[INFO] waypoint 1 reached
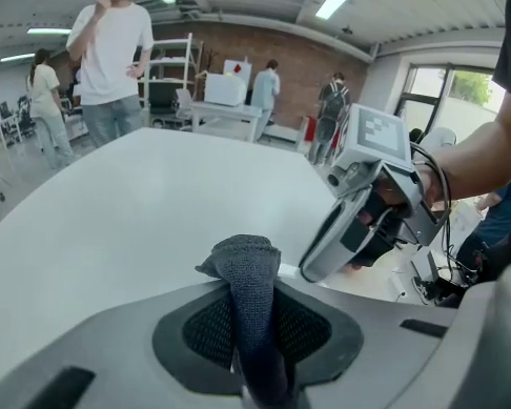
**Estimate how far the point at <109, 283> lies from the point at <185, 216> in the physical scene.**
Roughly 135 mm.

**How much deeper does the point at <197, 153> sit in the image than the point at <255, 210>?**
Roughly 117 mm.

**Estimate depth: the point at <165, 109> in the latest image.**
Roughly 2930 mm.

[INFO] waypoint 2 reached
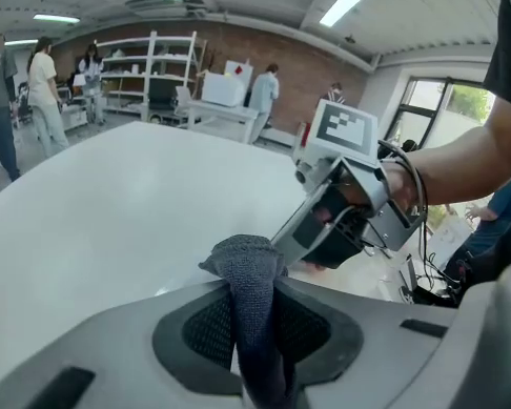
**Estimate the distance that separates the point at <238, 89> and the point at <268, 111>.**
Roughly 1592 mm.

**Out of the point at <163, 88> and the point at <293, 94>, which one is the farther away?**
The point at <293, 94>.

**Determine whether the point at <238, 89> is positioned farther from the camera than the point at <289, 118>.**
No.

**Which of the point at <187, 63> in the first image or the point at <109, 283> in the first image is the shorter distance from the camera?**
The point at <109, 283> in the first image.

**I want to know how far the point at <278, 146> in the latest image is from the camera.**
Roughly 4047 mm.

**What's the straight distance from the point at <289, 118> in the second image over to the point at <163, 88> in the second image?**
Roughly 3149 mm.

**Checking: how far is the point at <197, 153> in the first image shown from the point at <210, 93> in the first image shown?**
Roughly 1353 mm.

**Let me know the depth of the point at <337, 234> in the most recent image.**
Roughly 162 mm.

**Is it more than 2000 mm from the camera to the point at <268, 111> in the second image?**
Yes.

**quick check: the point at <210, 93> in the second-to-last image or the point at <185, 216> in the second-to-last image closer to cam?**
The point at <185, 216> in the second-to-last image.

